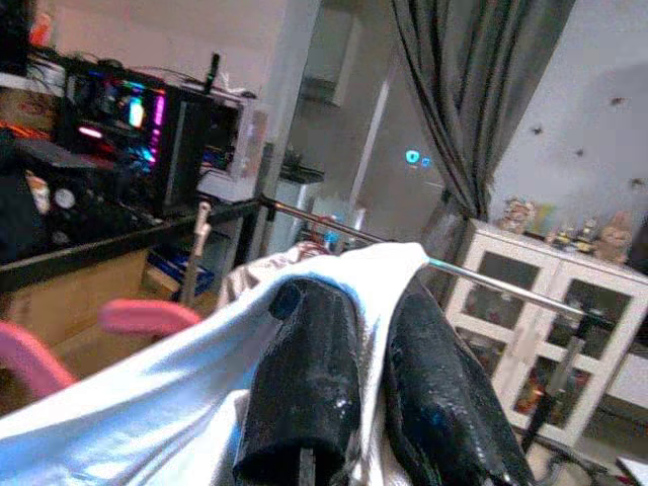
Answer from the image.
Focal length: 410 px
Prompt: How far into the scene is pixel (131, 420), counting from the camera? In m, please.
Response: From where the picture was taken, pixel (131, 420) is about 0.097 m away.

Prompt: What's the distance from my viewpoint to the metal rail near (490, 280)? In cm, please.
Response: The depth of the metal rail near (490, 280) is 85.6 cm.

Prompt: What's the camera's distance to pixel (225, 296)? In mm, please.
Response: The depth of pixel (225, 296) is 923 mm.

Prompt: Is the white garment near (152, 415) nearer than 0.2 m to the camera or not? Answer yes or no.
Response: Yes

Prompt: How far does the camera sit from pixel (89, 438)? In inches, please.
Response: The camera sees pixel (89, 438) at a depth of 3.8 in.

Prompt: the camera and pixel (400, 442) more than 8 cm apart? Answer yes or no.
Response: No

